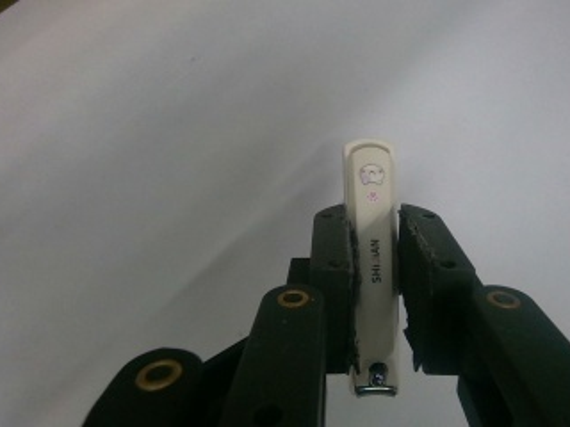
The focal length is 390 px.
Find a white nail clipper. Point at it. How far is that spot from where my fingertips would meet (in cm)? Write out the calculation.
Where the fingertips would meet: at (373, 239), depth ≈ 11.4 cm
White nail clipper: at (367, 153), depth ≈ 9.2 cm
Forward = object depth - fingertip depth = 9.2 - 11.4 = -2.2 cm
Right of the fingertips ≈ -0.3 cm
Down from the fingertips ≈ -2.2 cm
Distance = √(forward² + right² + down²) = √((-2.2)² + (-0.3)² + (-2.2)²) = 3.1 cm
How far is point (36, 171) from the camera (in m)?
0.136
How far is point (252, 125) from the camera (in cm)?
14.9
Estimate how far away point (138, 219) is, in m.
0.136
